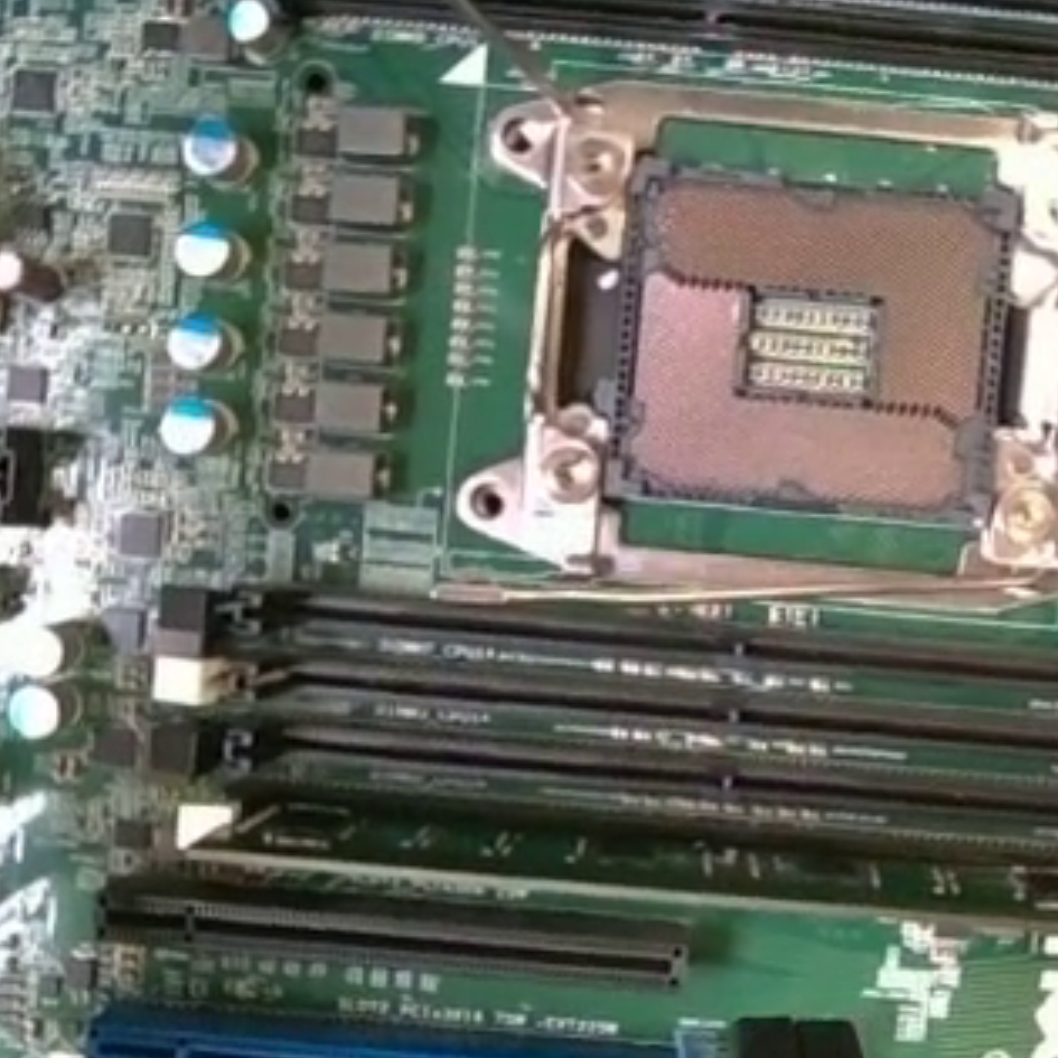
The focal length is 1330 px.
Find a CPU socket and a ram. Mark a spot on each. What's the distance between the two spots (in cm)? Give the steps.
CPU socket: pixel (804, 347), depth ≈ 20.5 cm
Ram: pixel (703, 851), depth ≈ 19.6 cm
Difference across the image ≈ 7.8 cm
Depth difference = 20.5 − 19.6 = 0.9 cm
Distance = √(difference across the image² + depth difference²) = √(7.8² + 0.9²) = 7.9 cm
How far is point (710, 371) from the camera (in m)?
0.204
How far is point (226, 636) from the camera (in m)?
0.199
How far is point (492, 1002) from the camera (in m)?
0.211
